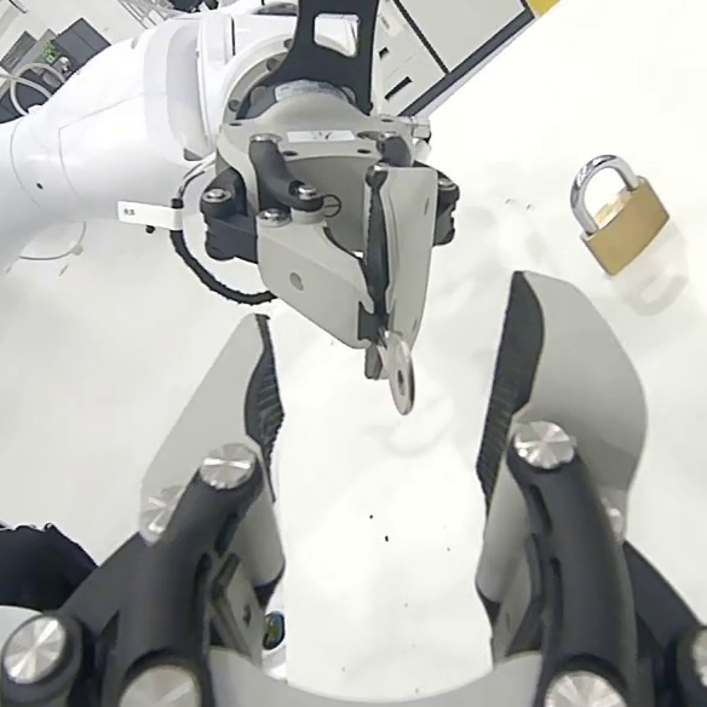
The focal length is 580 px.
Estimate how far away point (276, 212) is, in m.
0.18
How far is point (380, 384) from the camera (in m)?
0.40
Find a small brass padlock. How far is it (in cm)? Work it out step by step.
Pixel: (621, 218)
Endpoints: (581, 233), (650, 184)
Apparent size = √((650 − 581)² + (233 − 184)²) = 85 px
Actual size ≈ 4.2 cm
Depth = focal length × actual size / apparent size = 580 × 4.2 / 85 = 28.7 cm
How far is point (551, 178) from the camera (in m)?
0.39
